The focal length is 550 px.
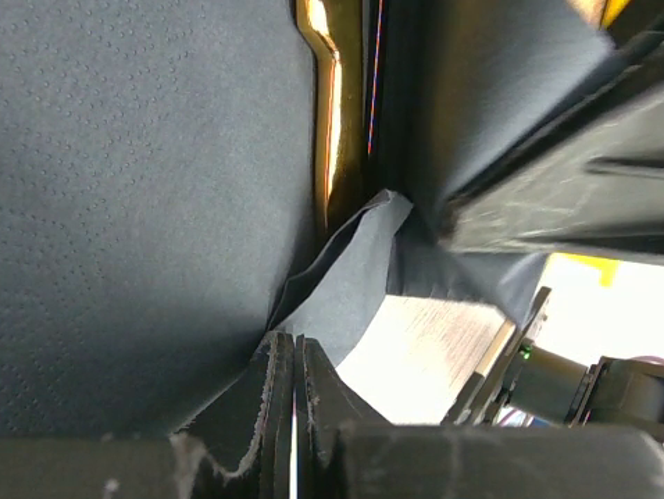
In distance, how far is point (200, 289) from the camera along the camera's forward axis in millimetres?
117

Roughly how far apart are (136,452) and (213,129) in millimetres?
83

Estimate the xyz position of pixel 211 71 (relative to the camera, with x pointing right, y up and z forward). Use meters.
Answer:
(-0.022, 0.033, 0.101)

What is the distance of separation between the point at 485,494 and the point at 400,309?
0.658ft

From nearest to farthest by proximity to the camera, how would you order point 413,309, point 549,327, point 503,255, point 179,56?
point 179,56 < point 503,255 < point 413,309 < point 549,327

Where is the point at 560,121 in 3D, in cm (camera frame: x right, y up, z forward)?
(5.3, 2.9, 13.0)

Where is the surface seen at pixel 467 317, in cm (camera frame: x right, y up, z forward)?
(8.3, -4.2, 33.9)

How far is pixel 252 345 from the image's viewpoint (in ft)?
0.46

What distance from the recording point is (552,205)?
0.14m

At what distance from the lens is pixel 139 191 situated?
96mm

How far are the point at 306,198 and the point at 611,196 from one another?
0.249 ft

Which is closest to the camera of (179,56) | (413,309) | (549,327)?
(179,56)

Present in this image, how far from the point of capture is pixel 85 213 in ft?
0.29

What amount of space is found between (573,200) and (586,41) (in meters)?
0.04

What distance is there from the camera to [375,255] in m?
0.17

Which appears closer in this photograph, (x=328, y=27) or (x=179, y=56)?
(x=179, y=56)

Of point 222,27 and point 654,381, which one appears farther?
point 654,381

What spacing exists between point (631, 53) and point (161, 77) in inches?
4.22

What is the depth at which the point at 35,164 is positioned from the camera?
0.08 meters

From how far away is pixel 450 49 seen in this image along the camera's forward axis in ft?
0.41

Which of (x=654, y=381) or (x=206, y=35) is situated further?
(x=654, y=381)

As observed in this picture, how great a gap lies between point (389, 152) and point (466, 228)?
35 mm

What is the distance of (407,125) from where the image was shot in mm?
150
